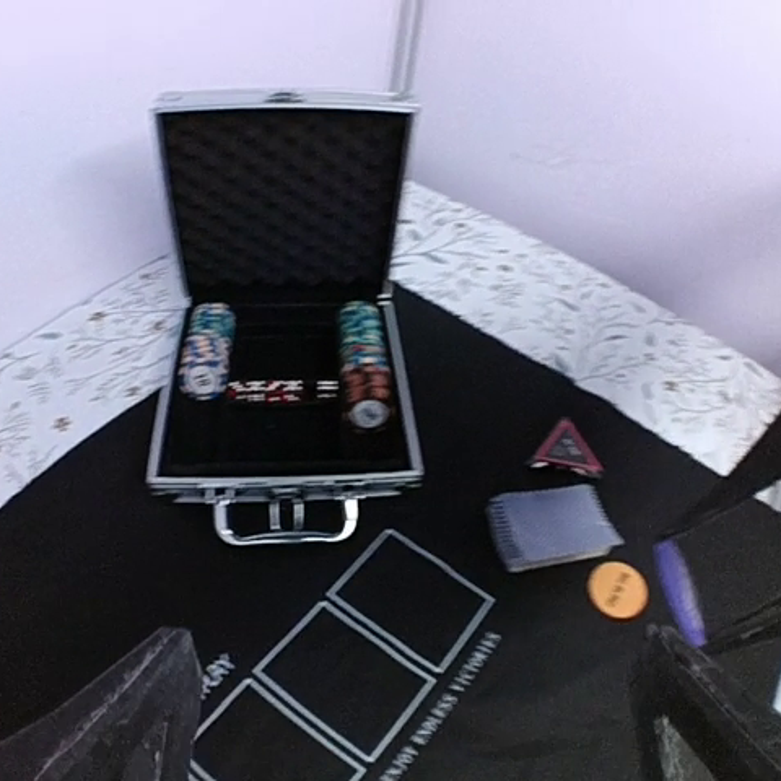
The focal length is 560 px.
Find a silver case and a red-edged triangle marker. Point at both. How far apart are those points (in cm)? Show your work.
Silver case: pixel (285, 326), depth ≈ 52.0 cm
Red-edged triangle marker: pixel (567, 446), depth ≈ 48.1 cm
Difference across the image ≈ 28.2 cm
Depth difference = 52.0 - 48.1 = 3.9 cm
Total distance = √(difference across the image² + depth difference²) = √(28.2² + 3.9²) = 28.5 cm
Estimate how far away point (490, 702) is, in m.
0.33
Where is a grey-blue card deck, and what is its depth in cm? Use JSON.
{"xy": [554, 526], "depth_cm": 40.3}
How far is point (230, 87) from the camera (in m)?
0.55
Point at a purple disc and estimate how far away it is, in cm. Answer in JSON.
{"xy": [679, 588], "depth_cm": 18.8}
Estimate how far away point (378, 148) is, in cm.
42.0
